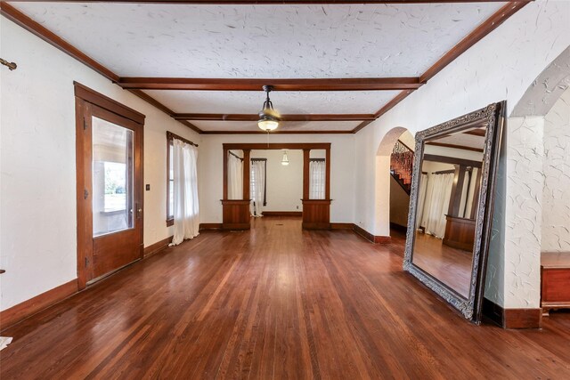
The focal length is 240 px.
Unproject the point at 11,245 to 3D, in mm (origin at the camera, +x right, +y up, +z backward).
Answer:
(-2430, -490, -2146)

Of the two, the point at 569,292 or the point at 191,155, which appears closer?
the point at 569,292

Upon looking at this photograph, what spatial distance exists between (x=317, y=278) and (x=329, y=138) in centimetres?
452

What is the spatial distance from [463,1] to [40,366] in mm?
4090

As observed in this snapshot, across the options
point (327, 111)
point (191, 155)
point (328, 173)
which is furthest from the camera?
point (328, 173)

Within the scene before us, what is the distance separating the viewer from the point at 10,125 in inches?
83.9

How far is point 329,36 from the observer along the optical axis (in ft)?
7.91

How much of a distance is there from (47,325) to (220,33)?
3123mm

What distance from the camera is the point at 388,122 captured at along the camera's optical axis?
454 centimetres

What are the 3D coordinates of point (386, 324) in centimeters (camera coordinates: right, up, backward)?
(93, -123, -221)

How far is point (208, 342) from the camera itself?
1.94 m

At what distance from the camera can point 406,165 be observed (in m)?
6.40

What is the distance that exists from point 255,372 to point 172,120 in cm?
497

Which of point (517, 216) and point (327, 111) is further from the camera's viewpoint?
point (327, 111)

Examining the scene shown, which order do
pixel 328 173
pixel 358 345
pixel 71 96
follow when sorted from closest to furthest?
1. pixel 358 345
2. pixel 71 96
3. pixel 328 173

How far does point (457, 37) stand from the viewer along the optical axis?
243 cm

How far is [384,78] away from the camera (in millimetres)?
3383

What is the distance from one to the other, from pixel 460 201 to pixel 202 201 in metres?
6.01

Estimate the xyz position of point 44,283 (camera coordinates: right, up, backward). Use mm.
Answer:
(-2426, -942, -2436)

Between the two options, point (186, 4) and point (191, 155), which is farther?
point (191, 155)

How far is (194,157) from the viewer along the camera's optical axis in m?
5.99

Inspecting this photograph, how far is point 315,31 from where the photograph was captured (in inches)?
91.6

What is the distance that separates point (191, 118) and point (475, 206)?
16.8 ft
